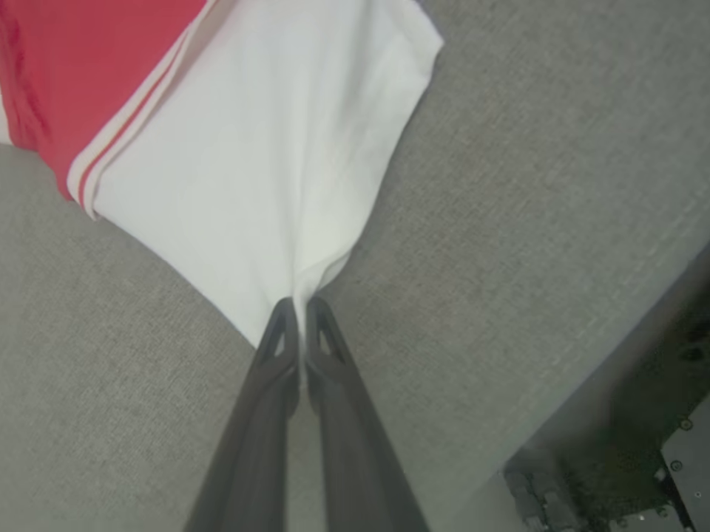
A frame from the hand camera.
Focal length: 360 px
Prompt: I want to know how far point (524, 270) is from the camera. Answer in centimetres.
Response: Around 13.1 cm

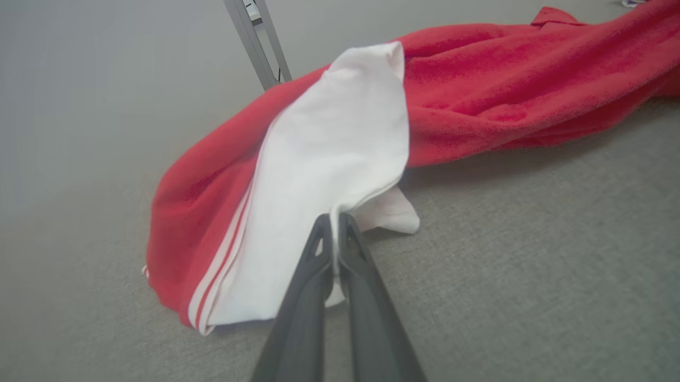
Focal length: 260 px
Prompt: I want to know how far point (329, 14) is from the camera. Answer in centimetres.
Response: Around 54.5 cm

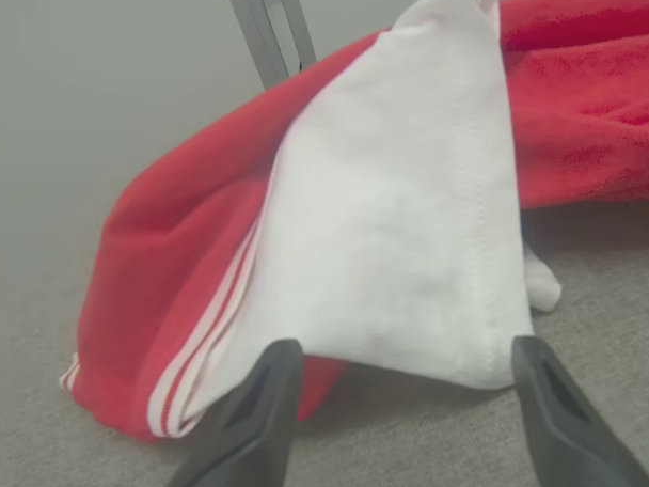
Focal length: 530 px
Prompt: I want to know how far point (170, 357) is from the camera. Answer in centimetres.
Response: Around 17.6 cm

